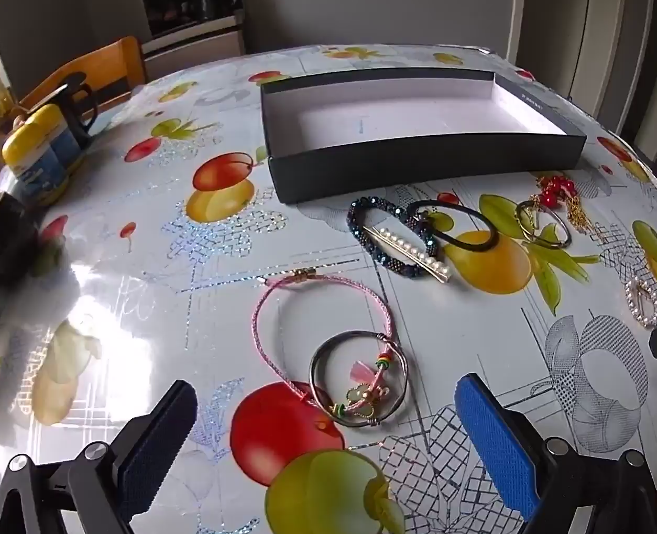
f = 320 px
[INFO] point [461, 333] z-depth: 6.2 inches
[INFO] point [211, 94] z-depth: 16.5 inches
[INFO] point [195, 525] z-depth: 4.1 inches
[INFO] point [107, 172] z-depth: 12.2 inches
[INFO] point [132, 347] z-depth: 6.5 inches
[INFO] point [313, 386] z-depth: 5.6 inches
[INFO] point [453, 78] range from camera: 12.9 inches
[INFO] distance point [313, 386] to point [211, 94]: 18.0 inches
